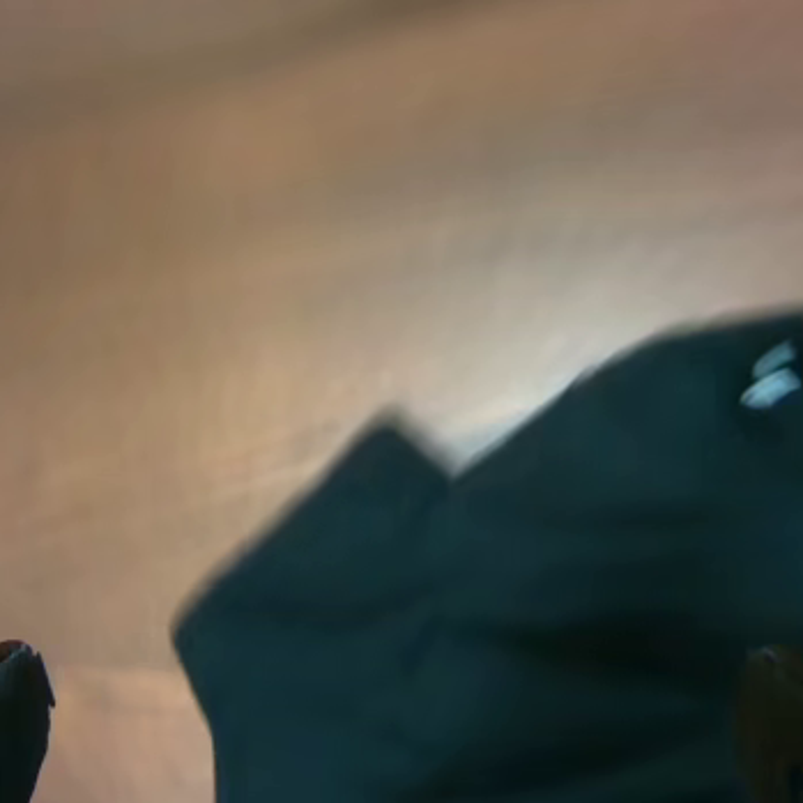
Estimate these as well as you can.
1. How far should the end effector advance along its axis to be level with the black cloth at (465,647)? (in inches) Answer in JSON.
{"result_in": 8.6}
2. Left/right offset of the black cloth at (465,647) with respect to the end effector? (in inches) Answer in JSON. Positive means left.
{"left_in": -1.5}
